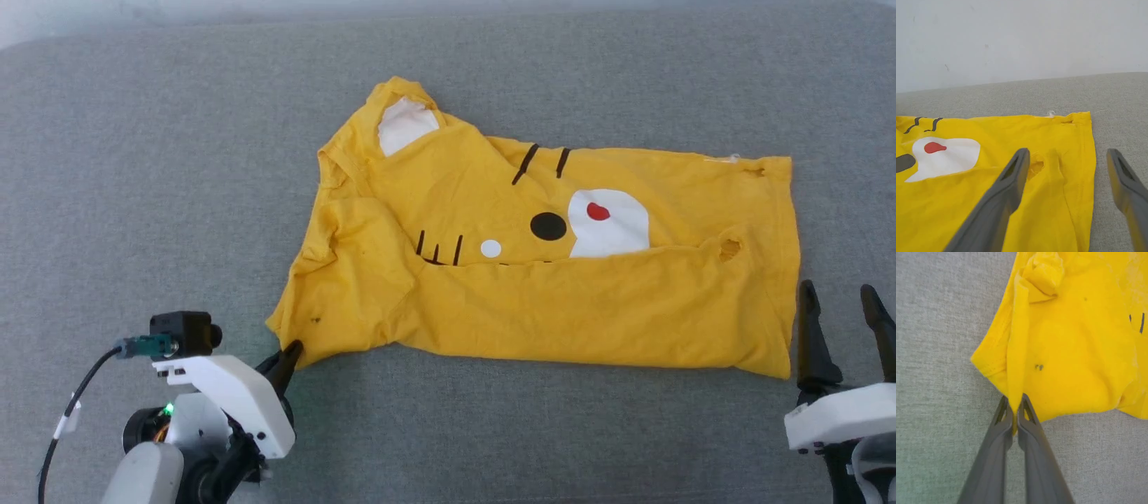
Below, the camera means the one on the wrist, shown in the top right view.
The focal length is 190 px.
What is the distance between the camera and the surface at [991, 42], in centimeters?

54.4 cm

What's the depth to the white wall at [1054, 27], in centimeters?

49.9 cm

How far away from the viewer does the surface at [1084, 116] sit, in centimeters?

26.6 cm

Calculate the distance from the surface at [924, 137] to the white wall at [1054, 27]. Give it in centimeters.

40.4 cm

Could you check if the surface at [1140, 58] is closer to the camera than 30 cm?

nope

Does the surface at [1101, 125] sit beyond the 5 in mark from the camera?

yep

